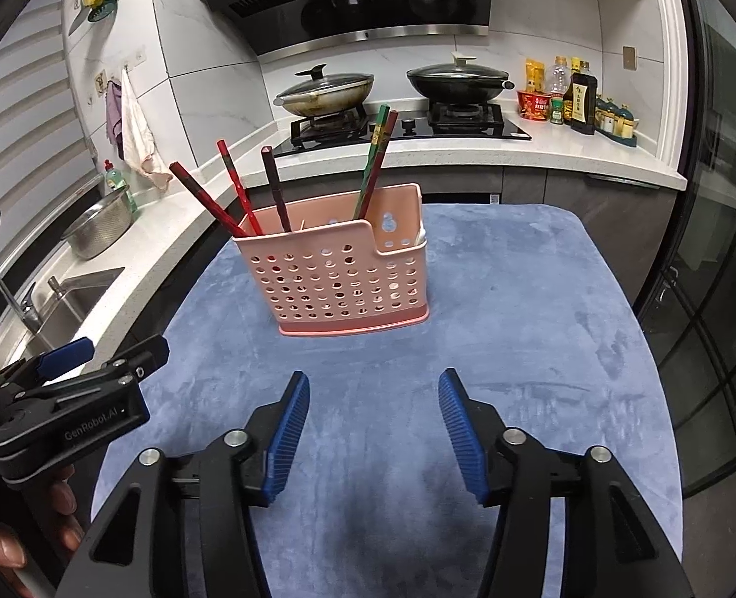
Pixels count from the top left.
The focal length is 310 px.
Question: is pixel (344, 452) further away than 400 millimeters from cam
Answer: no

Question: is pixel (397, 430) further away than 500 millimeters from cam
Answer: no

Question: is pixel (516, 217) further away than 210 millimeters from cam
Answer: yes

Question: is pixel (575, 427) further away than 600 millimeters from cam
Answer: no

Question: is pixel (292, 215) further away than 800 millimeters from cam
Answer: no

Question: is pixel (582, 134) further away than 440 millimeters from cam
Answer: yes

